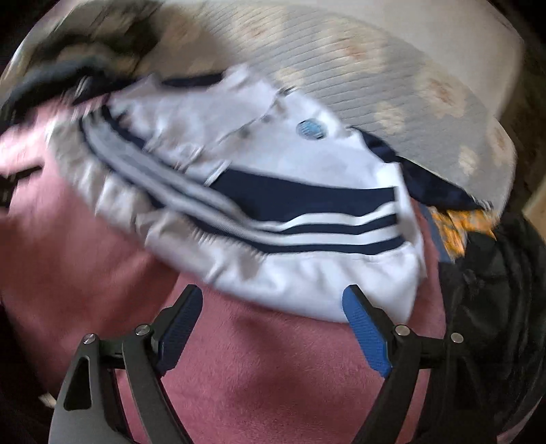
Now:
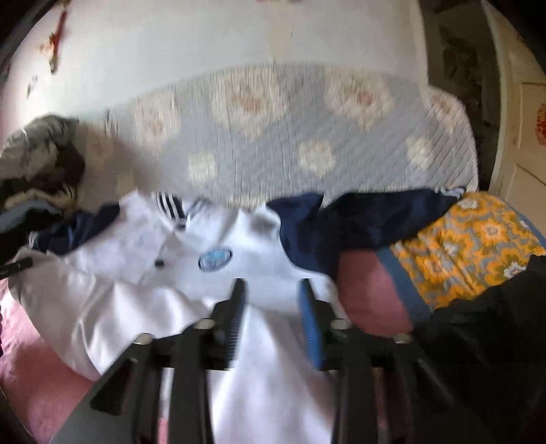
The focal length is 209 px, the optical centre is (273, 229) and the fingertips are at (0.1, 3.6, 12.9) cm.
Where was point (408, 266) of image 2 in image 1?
[439, 225]
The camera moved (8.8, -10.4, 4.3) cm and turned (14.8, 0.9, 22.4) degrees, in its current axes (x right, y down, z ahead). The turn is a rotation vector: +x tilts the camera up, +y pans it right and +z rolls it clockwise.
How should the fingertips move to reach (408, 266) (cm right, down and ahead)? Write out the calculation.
Same point in image 1: (439, 225)
Lens distortion: too large to triangulate
Depth by eye ~ 27.1 cm
Right of the camera ~ 20.9 cm
Down from the camera ~ 5.7 cm
Offset = (right, down, depth) - fingertips = (20.9, 5.7, 27.1) - (0.1, 3.6, 12.9) = (20.8, 2.1, 14.2) cm
Between the fingers? no
